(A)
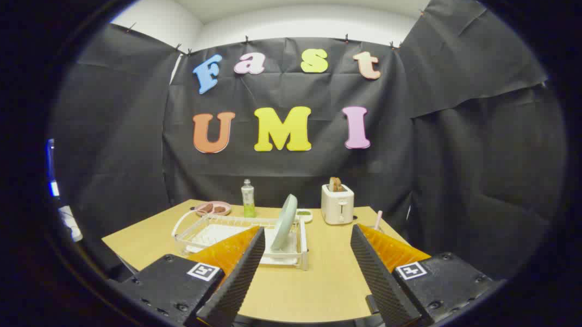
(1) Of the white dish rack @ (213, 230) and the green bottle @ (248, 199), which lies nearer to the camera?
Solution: The white dish rack.
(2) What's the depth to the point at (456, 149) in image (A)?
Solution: 0.558m.
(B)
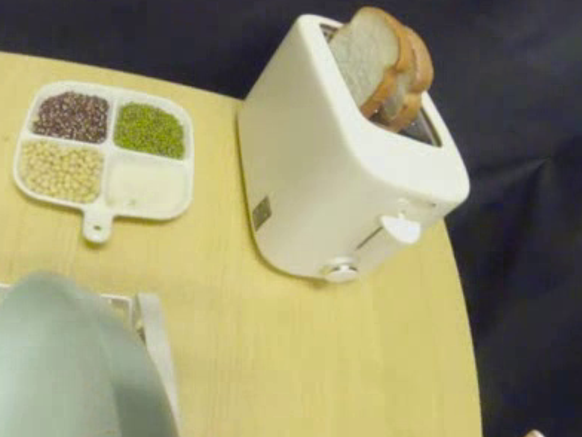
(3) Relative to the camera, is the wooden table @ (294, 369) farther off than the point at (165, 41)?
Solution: No.
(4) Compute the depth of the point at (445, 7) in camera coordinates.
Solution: 0.562m.
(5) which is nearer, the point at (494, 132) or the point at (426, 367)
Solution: The point at (426, 367).
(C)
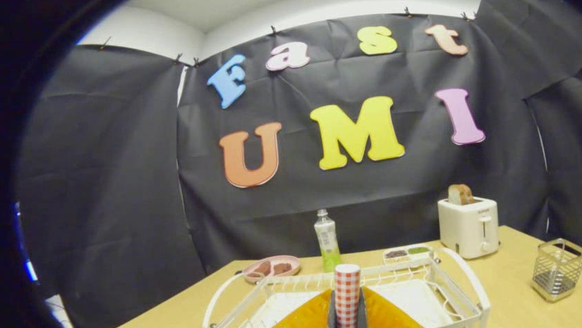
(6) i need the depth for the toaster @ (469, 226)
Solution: 0.410m.
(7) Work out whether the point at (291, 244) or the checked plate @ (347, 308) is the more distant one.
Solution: The point at (291, 244).
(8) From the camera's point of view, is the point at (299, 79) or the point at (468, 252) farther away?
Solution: The point at (299, 79).
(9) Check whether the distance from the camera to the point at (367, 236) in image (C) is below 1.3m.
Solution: Yes.
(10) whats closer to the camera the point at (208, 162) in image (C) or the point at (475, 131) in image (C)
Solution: The point at (475, 131) in image (C).
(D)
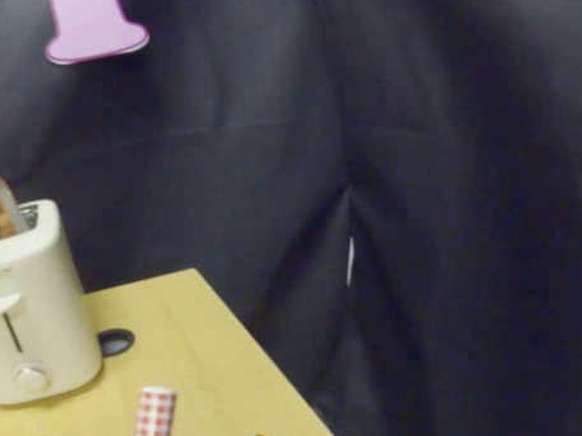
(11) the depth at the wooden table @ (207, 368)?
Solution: 0.353m.
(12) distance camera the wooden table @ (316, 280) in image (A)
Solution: 0.338m.
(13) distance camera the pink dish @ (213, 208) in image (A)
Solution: 0.889m.
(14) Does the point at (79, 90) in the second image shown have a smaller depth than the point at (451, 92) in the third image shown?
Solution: Yes.
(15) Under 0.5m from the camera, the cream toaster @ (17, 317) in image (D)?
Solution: Yes.
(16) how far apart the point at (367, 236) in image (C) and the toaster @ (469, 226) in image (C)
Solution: 0.443m.
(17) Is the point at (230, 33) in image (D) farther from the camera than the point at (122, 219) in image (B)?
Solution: Yes.
